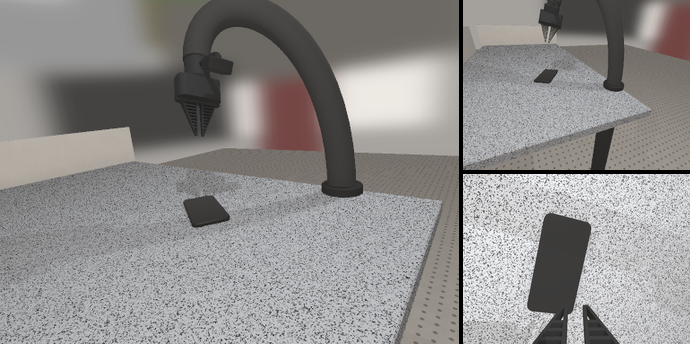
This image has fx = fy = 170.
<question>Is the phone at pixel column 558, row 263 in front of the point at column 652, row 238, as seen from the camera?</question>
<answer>Yes</answer>
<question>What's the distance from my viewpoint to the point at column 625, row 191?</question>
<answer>About 293 mm.</answer>
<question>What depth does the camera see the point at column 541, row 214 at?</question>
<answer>It's 267 mm away.</answer>
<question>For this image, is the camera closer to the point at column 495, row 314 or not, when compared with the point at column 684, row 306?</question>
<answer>Yes</answer>
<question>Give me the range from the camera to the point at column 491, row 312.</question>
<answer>271 mm, roughly.</answer>
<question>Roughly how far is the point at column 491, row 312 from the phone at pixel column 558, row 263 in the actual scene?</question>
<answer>They're about 131 mm apart.</answer>
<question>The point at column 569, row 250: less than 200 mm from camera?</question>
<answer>No</answer>
